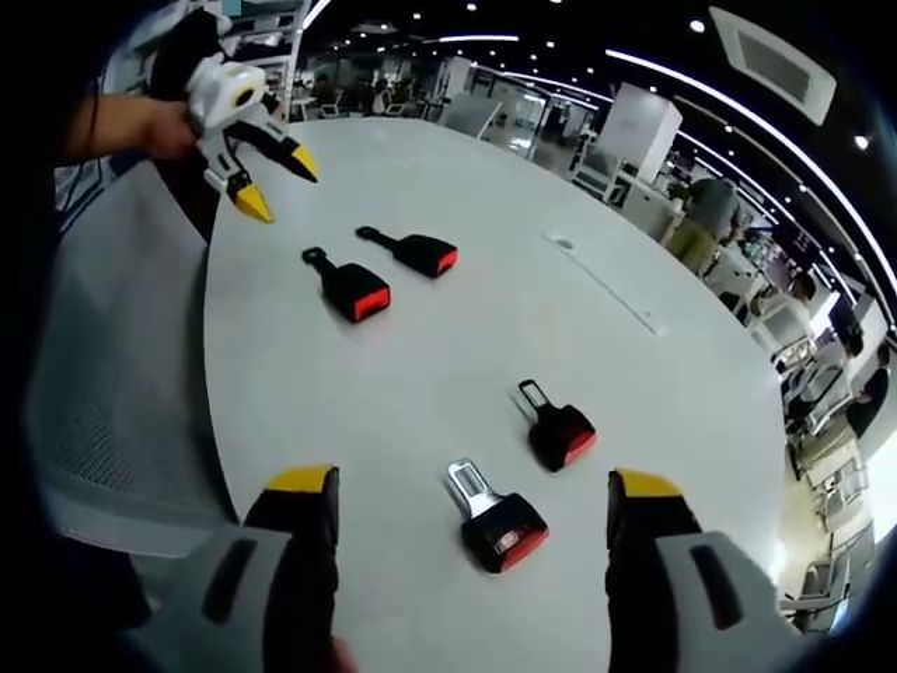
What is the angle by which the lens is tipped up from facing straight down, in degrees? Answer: 44
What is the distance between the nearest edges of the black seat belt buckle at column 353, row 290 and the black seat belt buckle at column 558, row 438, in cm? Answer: 15.3
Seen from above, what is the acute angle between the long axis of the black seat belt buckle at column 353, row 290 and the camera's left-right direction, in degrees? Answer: 42
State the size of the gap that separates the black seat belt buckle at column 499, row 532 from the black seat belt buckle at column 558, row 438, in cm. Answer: 4.6
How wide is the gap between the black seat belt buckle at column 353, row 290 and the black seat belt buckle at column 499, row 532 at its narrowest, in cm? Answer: 16.1
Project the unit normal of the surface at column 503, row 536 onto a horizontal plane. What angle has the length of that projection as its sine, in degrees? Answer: 9
